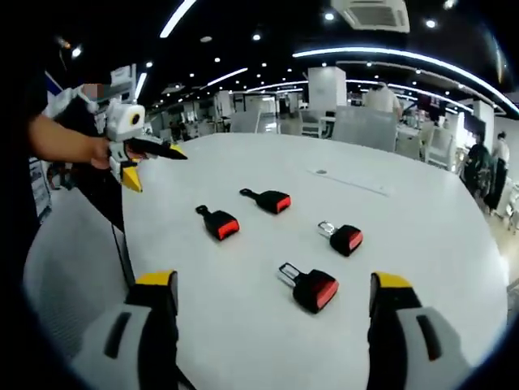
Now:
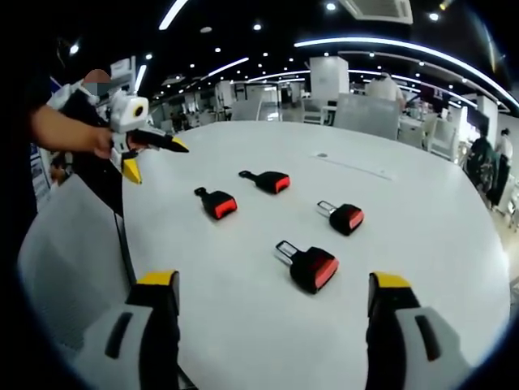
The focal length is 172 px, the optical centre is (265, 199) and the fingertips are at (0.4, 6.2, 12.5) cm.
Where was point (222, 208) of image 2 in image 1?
[225, 229]
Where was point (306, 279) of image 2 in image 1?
[308, 300]
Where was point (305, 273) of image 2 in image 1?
[307, 294]
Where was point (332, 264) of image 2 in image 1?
[333, 286]
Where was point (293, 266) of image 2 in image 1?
[296, 287]
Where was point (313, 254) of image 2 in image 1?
[315, 277]
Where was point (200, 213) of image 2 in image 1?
[202, 232]
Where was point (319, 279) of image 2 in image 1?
[320, 300]
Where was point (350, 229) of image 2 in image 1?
[350, 250]
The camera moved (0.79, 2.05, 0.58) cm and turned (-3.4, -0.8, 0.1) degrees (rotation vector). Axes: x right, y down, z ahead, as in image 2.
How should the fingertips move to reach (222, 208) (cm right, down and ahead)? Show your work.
In image 1: (225, 229)
Lens distortion: small
Without the rotation = (225, 229) rotated by (3.4, 0.8, -0.1) degrees = (228, 219)
Shift in y = 219 - 208 = 11 px
Pixels from centre = 219 - 199 = 20 px
Depth = (focal length * move down - pixels from centre * move ahead) / shift = (172 * 2.05 - 20 * 0.58) / 11 = (352.6 - 11.6) / 11 = 341 / 11 = 31.0 cm
Right of the camera ≈ -7.9 cm
Down from the camera ≈ 1.7 cm
Offset = (right, down, depth) - fingertips = (-7.9, 1.7, 31.0) - (0.4, 6.2, 12.5) = (-8.3, -4.5, 18.5) cm
Between the fingers? no
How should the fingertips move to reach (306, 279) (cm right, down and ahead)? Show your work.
In image 1: (308, 300)
Lens distortion: too large to triangulate
Depth ≈ 17.4 cm
Right of the camera ≈ 4.6 cm
Down from the camera ≈ 9.0 cm
Offset = (right, down, depth) - fingertips = (4.6, 9.0, 17.4) - (0.4, 6.2, 12.5) = (4.2, 2.8, 4.9) cm
Between the fingers? no
